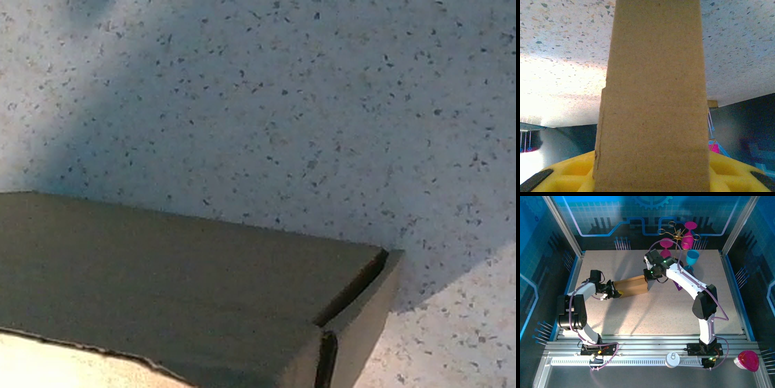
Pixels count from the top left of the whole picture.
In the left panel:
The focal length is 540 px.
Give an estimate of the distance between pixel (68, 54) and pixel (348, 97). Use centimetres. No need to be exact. Estimated: 16 cm.
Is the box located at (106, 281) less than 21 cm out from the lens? Yes
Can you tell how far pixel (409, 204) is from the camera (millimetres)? 251 mm or so.
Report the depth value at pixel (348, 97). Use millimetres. Looks like 266 mm.
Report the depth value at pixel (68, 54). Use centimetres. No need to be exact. Roughly 32 cm from the viewpoint.
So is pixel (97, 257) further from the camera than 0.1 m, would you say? Yes
